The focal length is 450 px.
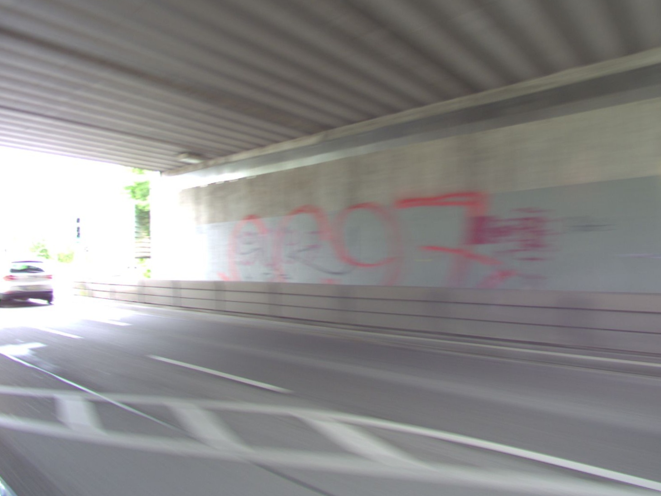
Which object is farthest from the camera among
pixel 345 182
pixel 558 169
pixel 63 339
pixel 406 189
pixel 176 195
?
pixel 176 195

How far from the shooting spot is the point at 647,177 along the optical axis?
7.50 metres

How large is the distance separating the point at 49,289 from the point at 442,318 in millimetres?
13615

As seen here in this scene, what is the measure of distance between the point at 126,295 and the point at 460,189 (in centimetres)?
1131

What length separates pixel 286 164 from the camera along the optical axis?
13570 mm

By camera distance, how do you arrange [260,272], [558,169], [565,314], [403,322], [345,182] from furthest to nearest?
[260,272]
[345,182]
[558,169]
[403,322]
[565,314]

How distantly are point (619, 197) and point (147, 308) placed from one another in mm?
12205

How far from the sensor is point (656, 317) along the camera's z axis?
5.46 metres

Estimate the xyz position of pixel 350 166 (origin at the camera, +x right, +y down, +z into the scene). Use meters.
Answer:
(0.54, -2.07, 11.89)

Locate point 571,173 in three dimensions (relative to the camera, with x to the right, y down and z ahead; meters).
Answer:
(4.52, -1.35, 8.32)

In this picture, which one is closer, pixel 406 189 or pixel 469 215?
pixel 469 215

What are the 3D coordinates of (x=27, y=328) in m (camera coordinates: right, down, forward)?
(-7.03, 1.82, 10.78)

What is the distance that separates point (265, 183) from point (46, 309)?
8.51 m

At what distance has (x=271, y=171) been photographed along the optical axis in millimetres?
14014

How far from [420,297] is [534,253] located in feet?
9.05

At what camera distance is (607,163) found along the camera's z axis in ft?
26.0

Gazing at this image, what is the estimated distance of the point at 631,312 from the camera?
5648 mm

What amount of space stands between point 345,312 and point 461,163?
408 cm

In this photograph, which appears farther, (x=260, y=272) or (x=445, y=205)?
(x=260, y=272)

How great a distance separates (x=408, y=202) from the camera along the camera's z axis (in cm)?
1070

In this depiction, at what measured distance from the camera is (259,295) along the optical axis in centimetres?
1062

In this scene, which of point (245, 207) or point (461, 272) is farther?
point (245, 207)

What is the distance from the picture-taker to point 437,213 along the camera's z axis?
33.4 feet
